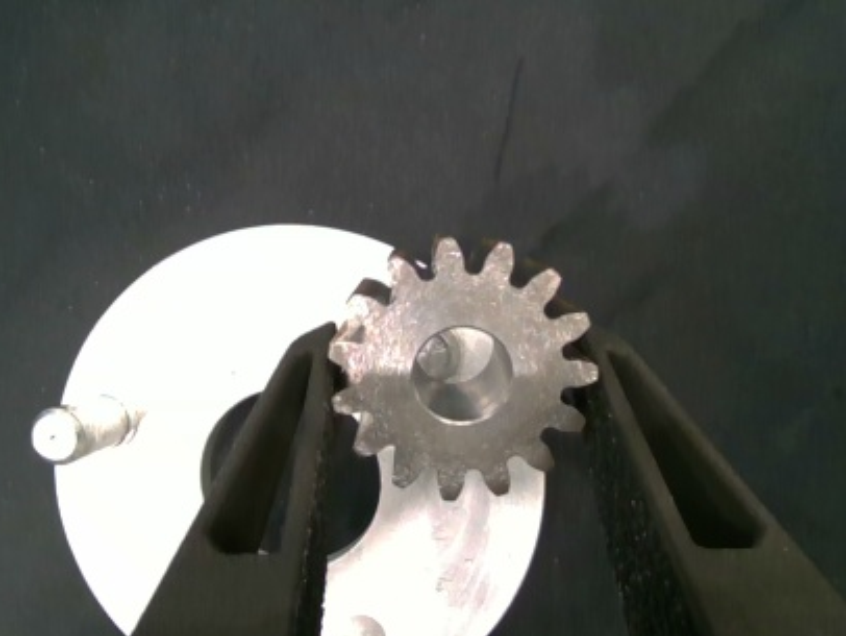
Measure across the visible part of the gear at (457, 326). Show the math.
Real size ≈ 3.6 cm
Endpoints: (447, 238), (475, 470)
Size in the image = √((475 - 447)² + (470 - 238)²) = 234 px
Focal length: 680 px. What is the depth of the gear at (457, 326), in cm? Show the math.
Depth = focal length · real size / size in the image = 680 · 3.6 / 234 = 10.5 cm
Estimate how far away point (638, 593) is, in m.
0.088
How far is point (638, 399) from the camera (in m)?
0.098
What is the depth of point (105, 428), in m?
0.172
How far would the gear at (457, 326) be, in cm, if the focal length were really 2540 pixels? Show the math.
Depth = focal length · real size / size in the image = 2540 · 3.6 / 234 = 39.1 cm
